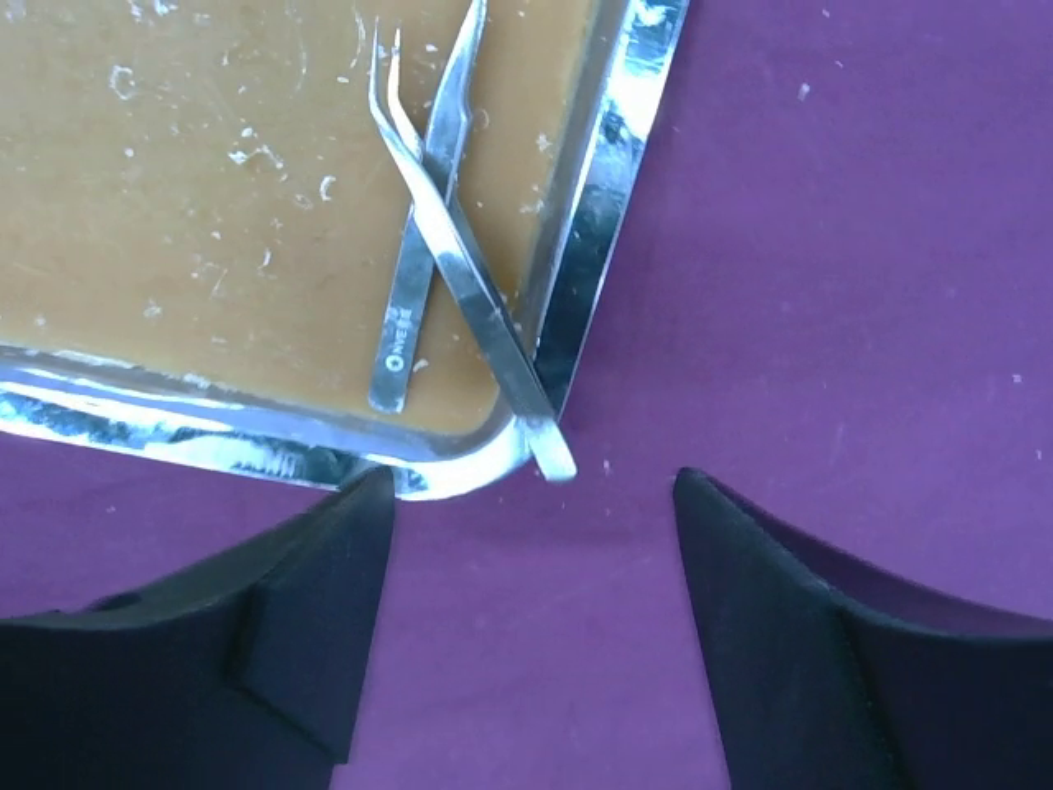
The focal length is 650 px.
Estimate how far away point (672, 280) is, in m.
0.177
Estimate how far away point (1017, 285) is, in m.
0.185
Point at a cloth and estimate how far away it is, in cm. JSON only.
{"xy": [825, 325], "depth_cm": 18.6}
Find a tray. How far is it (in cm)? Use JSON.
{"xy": [74, 399], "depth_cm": 17.0}
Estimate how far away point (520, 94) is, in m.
0.152
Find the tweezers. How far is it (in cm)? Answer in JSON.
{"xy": [451, 242], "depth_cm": 16.2}
